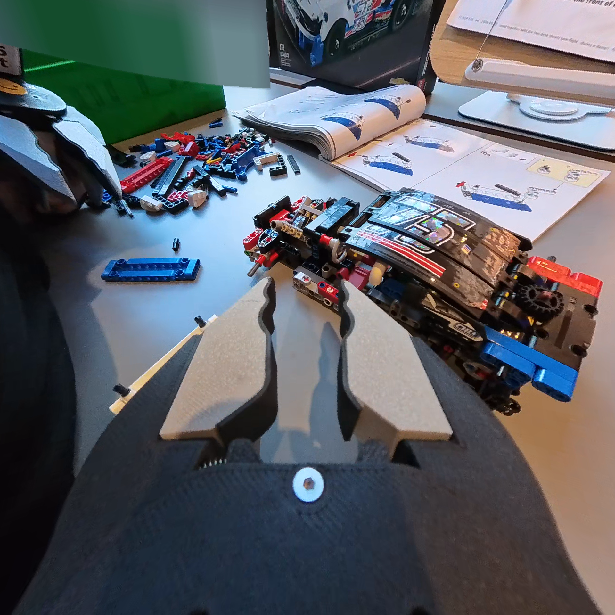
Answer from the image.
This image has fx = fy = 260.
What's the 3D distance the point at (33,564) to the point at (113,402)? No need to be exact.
8 centimetres
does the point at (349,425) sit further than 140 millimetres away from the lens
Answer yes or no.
no
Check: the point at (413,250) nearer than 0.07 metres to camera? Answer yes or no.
no
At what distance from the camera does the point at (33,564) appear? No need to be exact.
13 centimetres
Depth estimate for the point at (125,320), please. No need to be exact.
22 centimetres
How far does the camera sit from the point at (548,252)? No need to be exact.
23 centimetres
